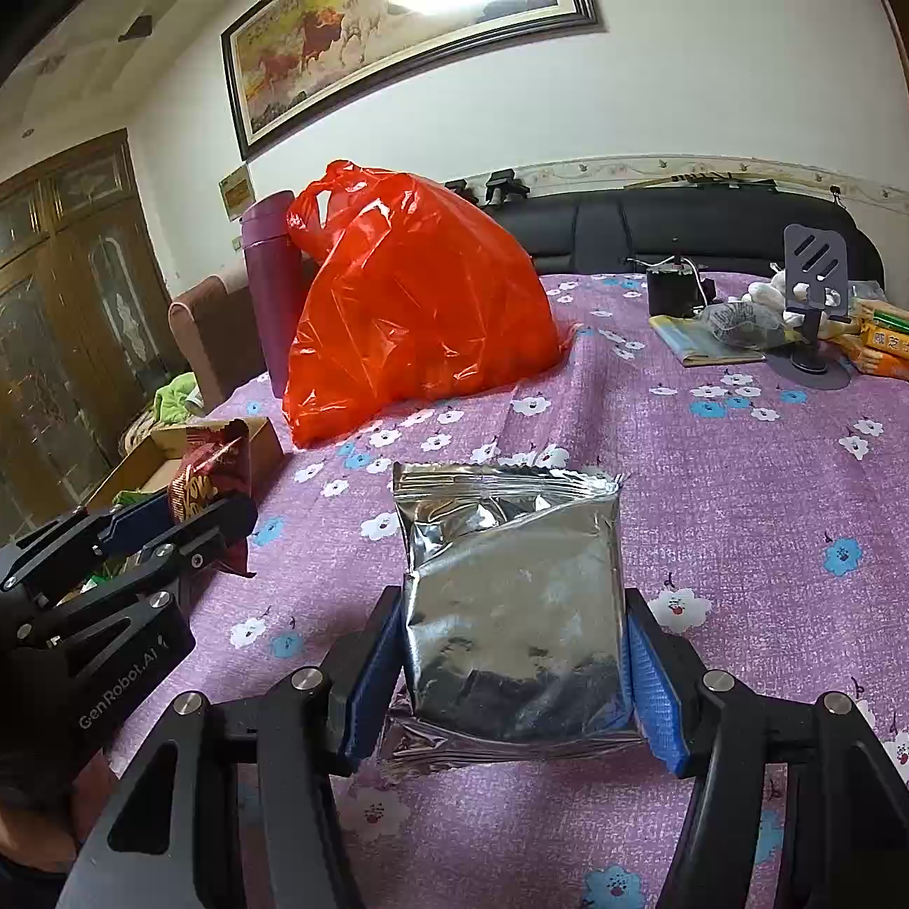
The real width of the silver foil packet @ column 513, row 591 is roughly 5.6 centimetres.
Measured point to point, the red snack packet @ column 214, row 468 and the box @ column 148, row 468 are 34.7 centimetres apart.
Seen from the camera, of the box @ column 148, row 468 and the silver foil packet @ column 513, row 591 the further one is the box.
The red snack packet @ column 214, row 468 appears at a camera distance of 13.9 centimetres.
